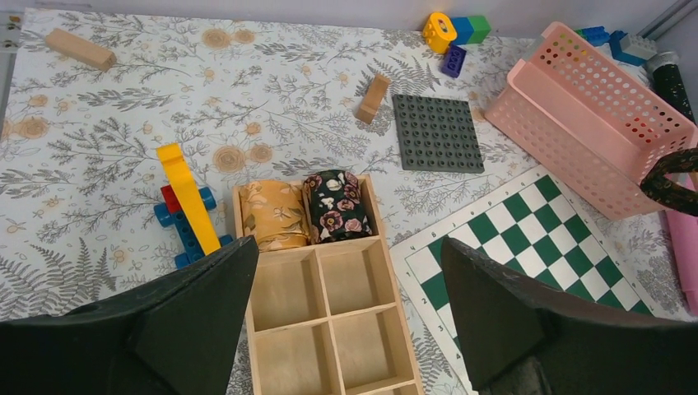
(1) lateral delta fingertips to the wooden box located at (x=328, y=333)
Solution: left 0.021 metres
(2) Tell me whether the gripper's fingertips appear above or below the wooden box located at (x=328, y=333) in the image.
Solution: above
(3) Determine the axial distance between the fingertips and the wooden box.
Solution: approx. 0.047 metres
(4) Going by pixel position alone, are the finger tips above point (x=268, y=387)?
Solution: yes
